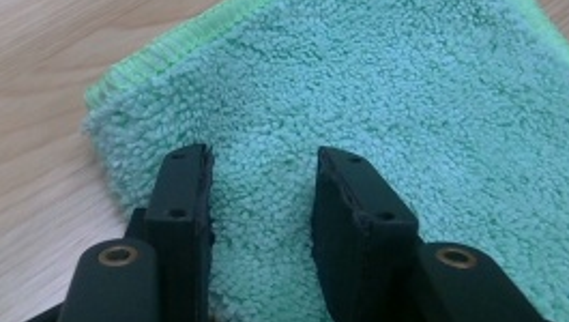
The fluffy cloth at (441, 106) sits 0.126 meters from the camera.
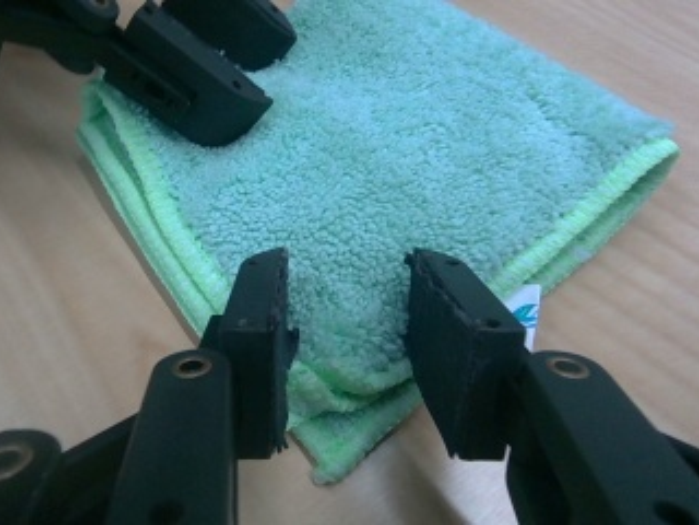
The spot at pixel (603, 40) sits 0.189 meters from the camera.
